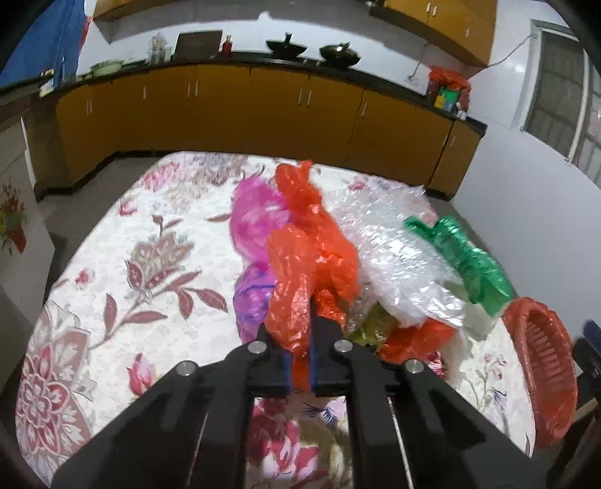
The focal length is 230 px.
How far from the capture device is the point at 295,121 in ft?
4.58

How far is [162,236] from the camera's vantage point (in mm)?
226

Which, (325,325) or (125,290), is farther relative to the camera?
(125,290)

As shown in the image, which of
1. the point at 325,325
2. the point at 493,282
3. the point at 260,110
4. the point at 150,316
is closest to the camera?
the point at 325,325

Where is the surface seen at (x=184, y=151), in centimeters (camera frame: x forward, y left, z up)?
(146.6, 84.8, 70.3)

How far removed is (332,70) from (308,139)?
1.736 ft

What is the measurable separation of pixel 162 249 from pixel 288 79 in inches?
57.03

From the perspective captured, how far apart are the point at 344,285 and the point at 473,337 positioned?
200 mm

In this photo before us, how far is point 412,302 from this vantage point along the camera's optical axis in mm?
131

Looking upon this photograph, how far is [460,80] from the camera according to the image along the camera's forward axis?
1.33 m

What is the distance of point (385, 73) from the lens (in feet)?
5.08

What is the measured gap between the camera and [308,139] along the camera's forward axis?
1.49m

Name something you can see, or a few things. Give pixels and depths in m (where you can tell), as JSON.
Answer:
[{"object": "pink bag", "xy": [252, 222]}, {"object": "floral-clothed counter", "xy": [113, 271], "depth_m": 0.175}, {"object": "green bag", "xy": [470, 260], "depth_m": 0.145}, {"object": "orange bag", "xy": [308, 263], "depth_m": 0.104}]

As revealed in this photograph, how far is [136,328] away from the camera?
0.471ft

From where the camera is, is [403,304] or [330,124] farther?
[330,124]

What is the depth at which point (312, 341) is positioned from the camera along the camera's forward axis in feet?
0.27

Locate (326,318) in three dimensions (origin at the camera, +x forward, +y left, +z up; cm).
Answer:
(9.7, -1.2, -3.2)

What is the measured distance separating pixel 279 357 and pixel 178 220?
0.761 feet
